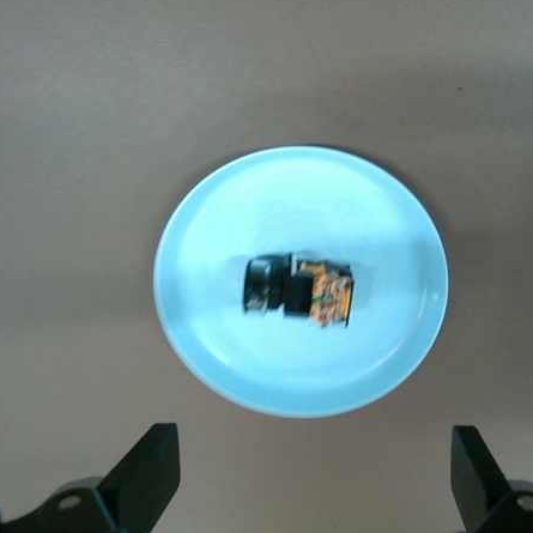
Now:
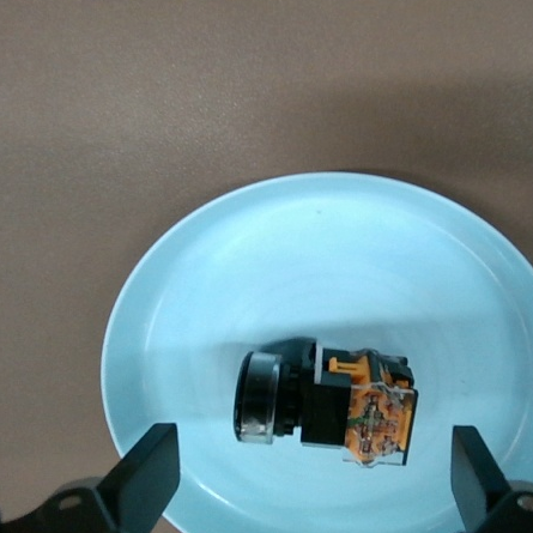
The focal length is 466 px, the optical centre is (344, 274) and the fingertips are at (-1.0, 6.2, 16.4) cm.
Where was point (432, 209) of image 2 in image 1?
[364, 170]
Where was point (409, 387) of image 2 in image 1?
[349, 278]
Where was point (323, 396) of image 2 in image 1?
[297, 283]
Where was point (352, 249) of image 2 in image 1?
[315, 195]
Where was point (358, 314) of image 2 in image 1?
[319, 236]
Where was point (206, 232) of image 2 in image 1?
[221, 185]
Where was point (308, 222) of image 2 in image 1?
[286, 178]
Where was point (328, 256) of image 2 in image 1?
[300, 199]
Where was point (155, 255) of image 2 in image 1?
[188, 201]
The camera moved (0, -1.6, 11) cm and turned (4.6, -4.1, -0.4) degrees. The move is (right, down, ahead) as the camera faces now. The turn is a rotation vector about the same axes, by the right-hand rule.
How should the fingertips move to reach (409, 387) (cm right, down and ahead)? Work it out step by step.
Same point in image 1: (349, 278)
Lens distortion: small
Without the rotation = (349, 278) rotated by (-4.6, 4.1, 0.4) degrees = (382, 316)
Parallax in y = 316 − 387 = -71 px
Pixels from centre = 316 − 274 = 42 px
Depth = (focal length × move down − pixels from centre × move ahead) ÷ parallax = (466 × (-1.6) − 42 × 11) ÷ (-71) = (-745.6 − 462) ÷ (-71) = -1207.6 ÷ (-71) = 17.0 cm
Right of the camera = (x − centre x) × depth ÷ focal length = (409 − 344) × 17.0 ÷ 466 = 2.4 cm
Down from the camera = (y − centre y) × depth ÷ focal length = (387 − 274) × 17.0 ÷ 466 = 4.1 cm
From the fingertips = (right, down, depth) − fingertips = (2.4, 4.1, 17.0) − (-1.0, 6.2, 16.4) = (3.4, -2.1, 0.6) cm
If I closed now, would that point be between the fingertips? no
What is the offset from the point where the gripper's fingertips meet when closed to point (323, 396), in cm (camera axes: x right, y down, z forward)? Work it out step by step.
Same point in image 1: (297, 283)
Lens distortion: small
Without the rotation = (297, 283) rotated by (-4.6, 4.1, 0.4) degrees = (330, 320)
Parallax in y = 320 − 396 = -76 px
Pixels from centre = 320 − 274 = 46 px
Depth = (focal length × move down − pixels from centre × move ahead) ÷ parallax = (466 × (-1.6) − 46 × 11) ÷ (-76) = (-745.6 − 506) ÷ (-76) = -1251.6 ÷ (-76) = 16.5 cm
Right of the camera = (x − centre x) × depth ÷ focal length = (323 − 344) × 16.5 ÷ 466 = -0.7 cm
Down from the camera = (y − centre y) × depth ÷ focal length = (396 − 274) × 16.5 ÷ 466 = 4.3 cm
From the fingertips = (right, down, depth) − fingertips = (-0.7, 4.3, 16.5) − (-1.0, 6.2, 16.4) = (0.3, -1.9, 0.1) cm
If I closed now, would that point be between the fingertips? no
